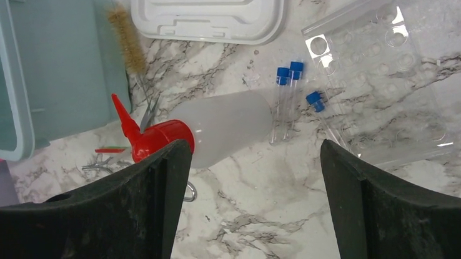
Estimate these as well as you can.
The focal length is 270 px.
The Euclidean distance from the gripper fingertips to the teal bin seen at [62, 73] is 28 centimeters.
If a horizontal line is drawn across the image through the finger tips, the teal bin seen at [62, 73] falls above it.
